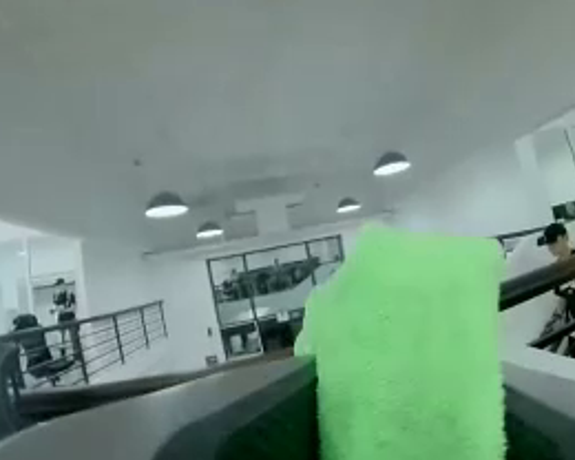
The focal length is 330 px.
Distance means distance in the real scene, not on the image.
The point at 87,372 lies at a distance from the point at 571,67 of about 700cm.
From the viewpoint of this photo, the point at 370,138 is 508cm away.
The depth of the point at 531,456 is 6cm.
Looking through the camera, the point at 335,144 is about 521cm away.
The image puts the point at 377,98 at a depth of 413cm.
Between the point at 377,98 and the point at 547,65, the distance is 221cm.
